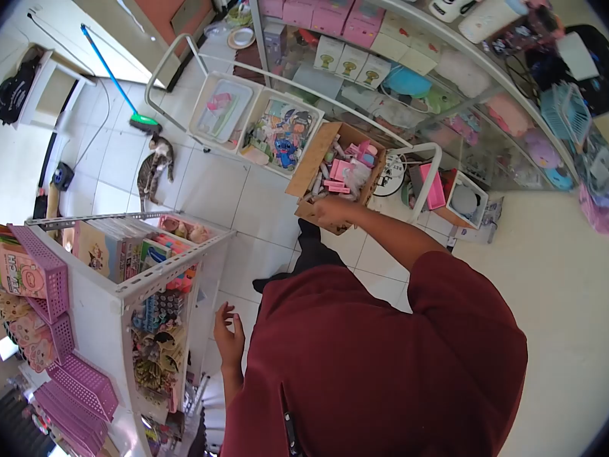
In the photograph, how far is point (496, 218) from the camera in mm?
1003

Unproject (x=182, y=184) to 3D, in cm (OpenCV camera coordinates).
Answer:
(-74.8, -26.5, 128.8)

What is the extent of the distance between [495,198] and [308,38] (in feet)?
4.493

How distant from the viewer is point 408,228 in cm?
44.3

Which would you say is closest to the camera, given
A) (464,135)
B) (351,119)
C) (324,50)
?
(324,50)

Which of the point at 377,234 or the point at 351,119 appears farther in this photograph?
the point at 351,119

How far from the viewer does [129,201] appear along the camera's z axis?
49.20 inches

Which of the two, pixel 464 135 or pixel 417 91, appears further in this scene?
pixel 464 135

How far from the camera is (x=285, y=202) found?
1481 millimetres

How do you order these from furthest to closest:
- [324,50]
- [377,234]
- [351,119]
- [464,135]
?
1. [351,119]
2. [464,135]
3. [324,50]
4. [377,234]

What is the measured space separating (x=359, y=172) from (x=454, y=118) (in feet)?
1.612

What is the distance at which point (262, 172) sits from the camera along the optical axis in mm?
1385

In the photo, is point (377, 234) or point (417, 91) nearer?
point (377, 234)

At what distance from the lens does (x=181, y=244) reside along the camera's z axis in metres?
0.705

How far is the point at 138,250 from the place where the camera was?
1.919ft

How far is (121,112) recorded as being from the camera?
3.849ft

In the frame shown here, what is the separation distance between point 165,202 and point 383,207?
1.344m

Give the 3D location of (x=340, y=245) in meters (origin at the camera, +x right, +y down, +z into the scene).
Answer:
(0.213, 0.101, 1.381)

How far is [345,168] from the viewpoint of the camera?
847 mm

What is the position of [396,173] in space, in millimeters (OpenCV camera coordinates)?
(538, -319, 1273)

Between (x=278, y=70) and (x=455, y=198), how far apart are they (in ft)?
3.875

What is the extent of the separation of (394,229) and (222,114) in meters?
0.837

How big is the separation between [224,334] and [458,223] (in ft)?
5.142
